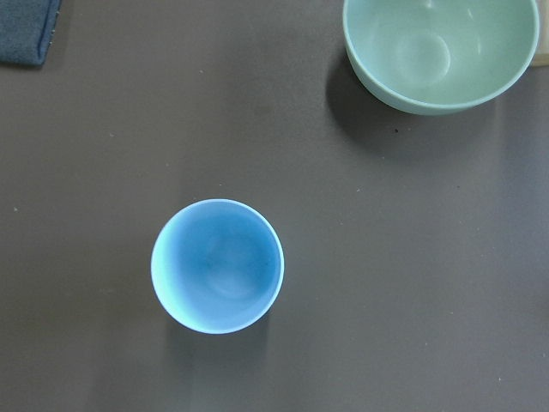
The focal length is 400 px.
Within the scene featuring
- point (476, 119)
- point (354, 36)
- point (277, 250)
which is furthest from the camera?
point (476, 119)

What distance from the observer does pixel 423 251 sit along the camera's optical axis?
0.306 meters

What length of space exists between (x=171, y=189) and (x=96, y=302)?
10.6cm

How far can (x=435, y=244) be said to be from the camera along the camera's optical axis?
0.306m

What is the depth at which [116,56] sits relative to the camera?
342 mm

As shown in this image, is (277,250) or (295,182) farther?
(295,182)

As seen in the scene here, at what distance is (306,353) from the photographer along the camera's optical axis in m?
0.298

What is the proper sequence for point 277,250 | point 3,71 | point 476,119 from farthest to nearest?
point 3,71
point 476,119
point 277,250

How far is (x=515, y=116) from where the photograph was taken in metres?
0.319

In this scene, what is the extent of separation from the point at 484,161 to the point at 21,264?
1.239ft

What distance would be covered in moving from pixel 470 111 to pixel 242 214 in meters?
0.209

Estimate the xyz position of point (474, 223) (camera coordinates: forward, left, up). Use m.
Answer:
(0.307, -0.154, -0.015)

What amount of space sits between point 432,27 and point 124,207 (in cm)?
29.0

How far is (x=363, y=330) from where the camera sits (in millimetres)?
298

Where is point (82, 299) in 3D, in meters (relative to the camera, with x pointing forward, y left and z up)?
(0.311, 0.151, -0.074)

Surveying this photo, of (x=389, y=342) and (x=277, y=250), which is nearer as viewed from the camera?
(x=277, y=250)

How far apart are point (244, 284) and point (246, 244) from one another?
31 mm

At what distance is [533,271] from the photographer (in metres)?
0.300

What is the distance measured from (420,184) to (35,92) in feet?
1.089

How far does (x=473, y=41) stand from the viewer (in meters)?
0.311

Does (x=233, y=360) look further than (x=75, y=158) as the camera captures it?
No

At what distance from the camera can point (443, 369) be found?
0.957 ft

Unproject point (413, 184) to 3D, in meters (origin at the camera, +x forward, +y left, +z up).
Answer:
(0.314, -0.109, 0.016)
